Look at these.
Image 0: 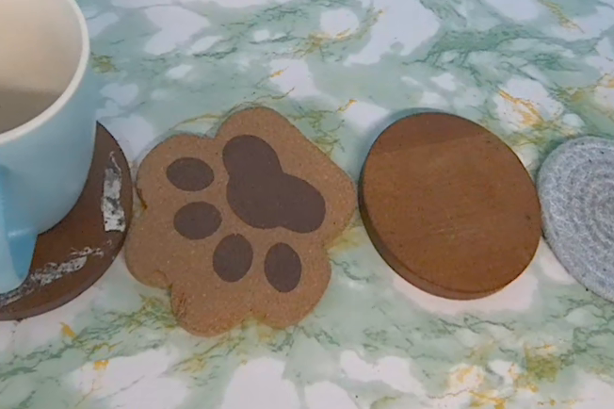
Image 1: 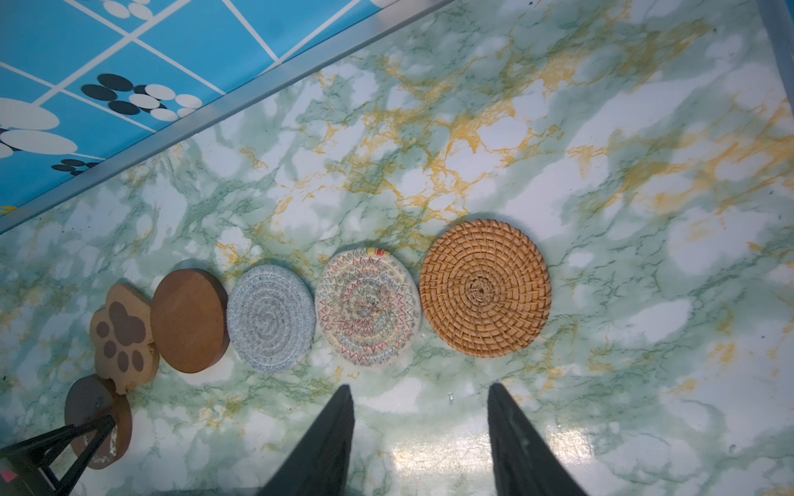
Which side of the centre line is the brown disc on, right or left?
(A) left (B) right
A
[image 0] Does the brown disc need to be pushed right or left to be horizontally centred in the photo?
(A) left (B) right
A
